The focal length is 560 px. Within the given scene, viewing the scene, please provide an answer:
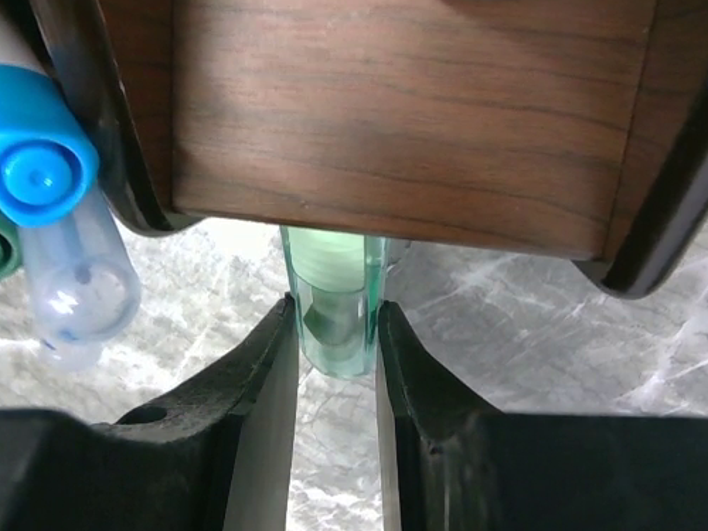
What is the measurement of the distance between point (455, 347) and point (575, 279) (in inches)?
1.72

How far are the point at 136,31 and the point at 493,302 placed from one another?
13.6 cm

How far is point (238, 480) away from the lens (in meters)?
0.074

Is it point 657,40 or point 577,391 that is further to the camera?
point 577,391

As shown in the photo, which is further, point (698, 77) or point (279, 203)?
point (279, 203)

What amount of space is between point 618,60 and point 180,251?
0.486 feet

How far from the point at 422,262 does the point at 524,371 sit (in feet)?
0.164

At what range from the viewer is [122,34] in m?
0.069

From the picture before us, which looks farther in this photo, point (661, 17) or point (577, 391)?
point (577, 391)

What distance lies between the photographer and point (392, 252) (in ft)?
0.582

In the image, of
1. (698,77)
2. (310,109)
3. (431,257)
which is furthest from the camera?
(431,257)

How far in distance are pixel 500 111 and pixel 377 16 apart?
0.072 ft

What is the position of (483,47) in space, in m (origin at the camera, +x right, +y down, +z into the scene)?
(0.018, -0.031, 0.077)

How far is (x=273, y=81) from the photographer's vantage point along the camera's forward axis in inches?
3.20

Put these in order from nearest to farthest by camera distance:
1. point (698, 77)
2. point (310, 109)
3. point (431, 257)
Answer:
point (698, 77), point (310, 109), point (431, 257)

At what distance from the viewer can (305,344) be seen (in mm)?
150

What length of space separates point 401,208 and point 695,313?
133 millimetres

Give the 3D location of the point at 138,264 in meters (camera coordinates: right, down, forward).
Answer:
(-0.074, -0.001, 0.190)

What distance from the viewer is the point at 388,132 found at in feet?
0.268

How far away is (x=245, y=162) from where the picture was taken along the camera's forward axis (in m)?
0.086

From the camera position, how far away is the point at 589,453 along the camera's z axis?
0.032 metres

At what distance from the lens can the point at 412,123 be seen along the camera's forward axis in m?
0.081

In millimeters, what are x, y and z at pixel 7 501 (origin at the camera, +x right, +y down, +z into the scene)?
(-20, 14, 33)
